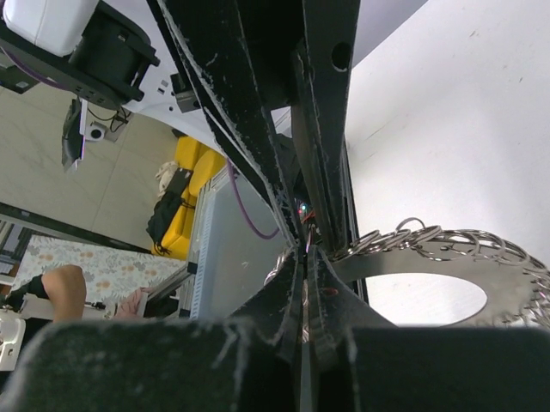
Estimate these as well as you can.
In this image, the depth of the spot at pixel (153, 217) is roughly 107.2 in.
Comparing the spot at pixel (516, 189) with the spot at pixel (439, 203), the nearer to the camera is the spot at pixel (516, 189).
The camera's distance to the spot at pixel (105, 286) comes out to 94.8 in.
